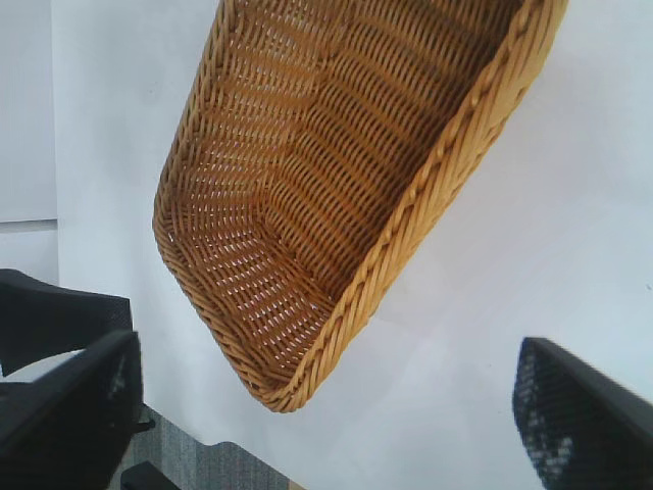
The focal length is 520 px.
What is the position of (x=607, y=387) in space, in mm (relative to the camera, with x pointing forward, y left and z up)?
(96, -50, -28)

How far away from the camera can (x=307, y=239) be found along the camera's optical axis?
14.49 inches

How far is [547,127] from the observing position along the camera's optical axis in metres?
0.26

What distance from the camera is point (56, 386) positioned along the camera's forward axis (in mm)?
91

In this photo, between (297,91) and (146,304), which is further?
(146,304)

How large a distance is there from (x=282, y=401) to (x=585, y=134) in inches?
8.05

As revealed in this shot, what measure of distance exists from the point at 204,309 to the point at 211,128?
0.384ft

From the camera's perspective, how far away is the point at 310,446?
383mm

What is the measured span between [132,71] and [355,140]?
283 millimetres

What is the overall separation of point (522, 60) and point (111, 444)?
0.18 metres

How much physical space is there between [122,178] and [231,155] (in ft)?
0.73

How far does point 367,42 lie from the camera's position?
32.8 cm

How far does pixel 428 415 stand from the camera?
12.45 inches

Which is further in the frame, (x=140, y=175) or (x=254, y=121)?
(x=140, y=175)

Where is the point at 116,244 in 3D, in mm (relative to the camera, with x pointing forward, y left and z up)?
(548, 222, -11)

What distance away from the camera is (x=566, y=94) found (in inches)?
10.11

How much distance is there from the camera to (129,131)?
516 millimetres

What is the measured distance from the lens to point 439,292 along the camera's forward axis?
0.31 m

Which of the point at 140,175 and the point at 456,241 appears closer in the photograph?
the point at 456,241

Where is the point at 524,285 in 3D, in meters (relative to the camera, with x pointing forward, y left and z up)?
(0.275, -0.102, -0.027)

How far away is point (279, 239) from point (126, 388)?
273 mm
